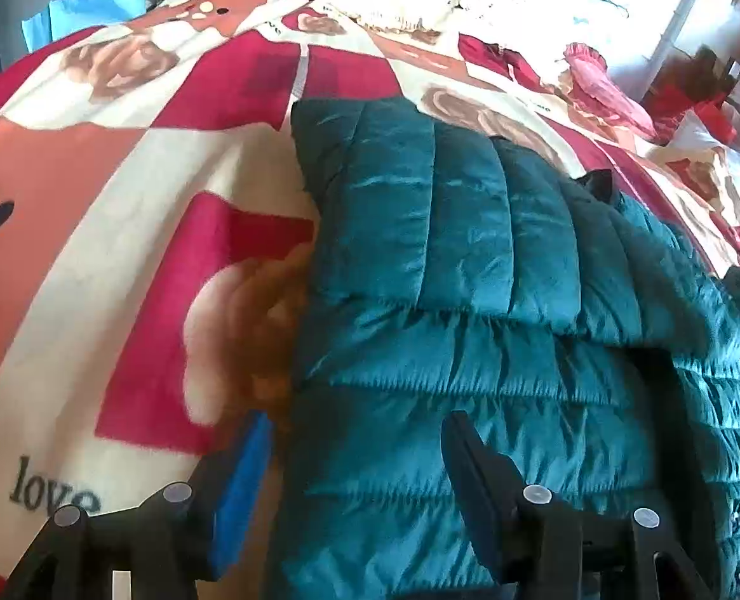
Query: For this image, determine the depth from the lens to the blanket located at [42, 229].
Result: about 192 mm
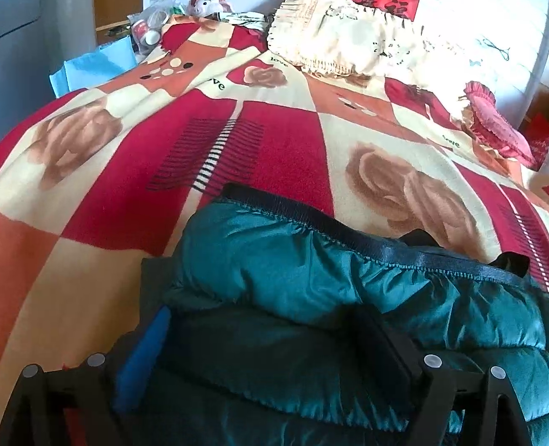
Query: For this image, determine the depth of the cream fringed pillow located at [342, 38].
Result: about 629 mm
